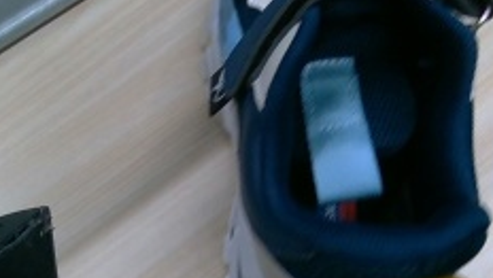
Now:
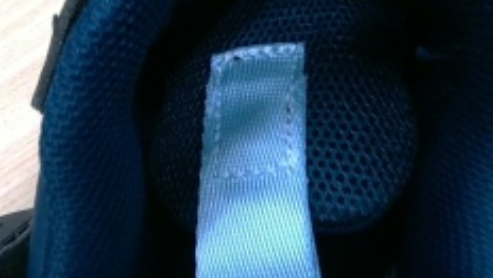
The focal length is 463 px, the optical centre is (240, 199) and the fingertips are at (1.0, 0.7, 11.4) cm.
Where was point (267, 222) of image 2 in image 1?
[349, 149]
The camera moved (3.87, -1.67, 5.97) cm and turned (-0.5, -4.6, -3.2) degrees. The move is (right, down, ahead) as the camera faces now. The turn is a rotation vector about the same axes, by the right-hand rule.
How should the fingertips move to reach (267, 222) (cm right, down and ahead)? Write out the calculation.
Same point in image 1: (349, 149)
Lens distortion: small
Corrected for the turn = (349, 149) rotated by (0.5, 4.6, 3.2) degrees = (392, 151)
Shift in x = 392 − 267 = 125 px
Pixels from centre = 392 − 240 = 152 px
Depth = (focal length × move right − pixels from centre × move ahead) / shift = (463 × 3.87 − 152 × 5.97) / 125 = (1791.81 − 907.44) / 125 = 884.37 / 125 = 7.1 cm
Right of the camera = (x − centre x) × depth / focal length = (267 − 240) × 7.1 / 463 = 0.4 cm
Down from the camera = (y − centre y) × depth / focal length = (222 − 199) × 7.1 / 463 = 0.4 cm
From the fingertips = (right, down, depth) − fingertips = (0.4, 0.4, 7.1) − (1.0, 0.7, 11.4) = (-0.6, -0.3, -4.3) cm
Between the fingers? maybe
